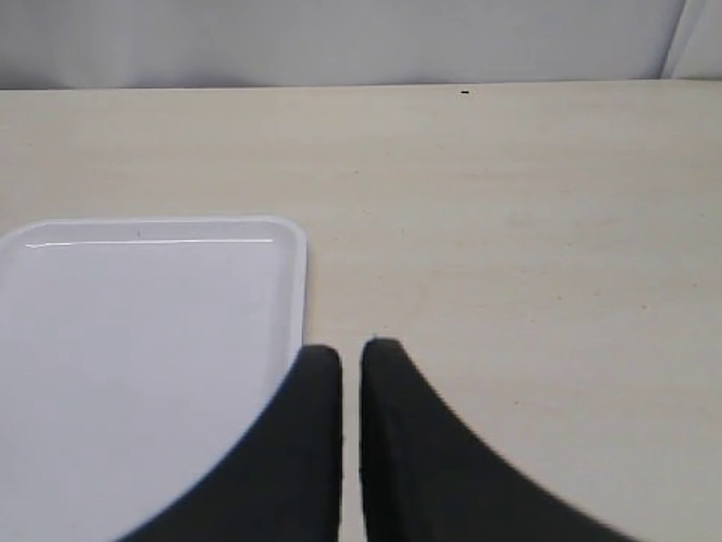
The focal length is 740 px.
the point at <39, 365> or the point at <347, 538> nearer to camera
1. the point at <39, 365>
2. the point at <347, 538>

2. the point at <347, 538>

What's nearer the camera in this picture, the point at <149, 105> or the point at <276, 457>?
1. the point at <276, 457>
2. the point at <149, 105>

1. the point at <276, 457>

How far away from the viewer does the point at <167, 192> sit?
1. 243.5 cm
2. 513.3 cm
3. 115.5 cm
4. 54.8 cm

4. 54.8 cm

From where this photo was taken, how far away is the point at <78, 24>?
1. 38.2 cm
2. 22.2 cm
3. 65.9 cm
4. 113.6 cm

3. 65.9 cm

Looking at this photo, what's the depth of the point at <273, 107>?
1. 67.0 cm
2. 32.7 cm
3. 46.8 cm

1. 67.0 cm

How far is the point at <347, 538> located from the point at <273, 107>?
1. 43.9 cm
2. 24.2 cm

1. 43.9 cm

